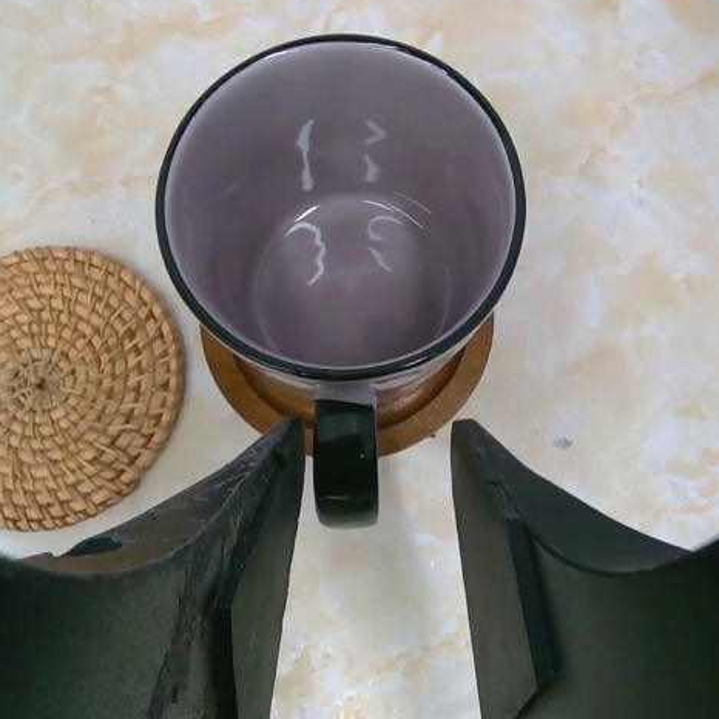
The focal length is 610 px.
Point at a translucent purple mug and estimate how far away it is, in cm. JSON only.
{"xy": [340, 210], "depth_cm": 20.0}
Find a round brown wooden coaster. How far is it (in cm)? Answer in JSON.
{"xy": [440, 400], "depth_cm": 22.1}
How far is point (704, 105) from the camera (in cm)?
26.1
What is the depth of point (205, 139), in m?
0.151
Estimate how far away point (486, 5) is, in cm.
26.9
